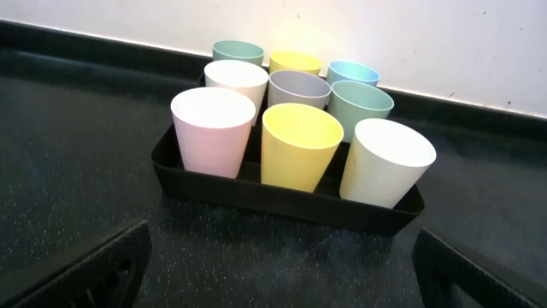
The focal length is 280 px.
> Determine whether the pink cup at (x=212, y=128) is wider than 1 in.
Yes.
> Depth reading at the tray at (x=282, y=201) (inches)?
10.4
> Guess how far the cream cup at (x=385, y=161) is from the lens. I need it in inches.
9.1
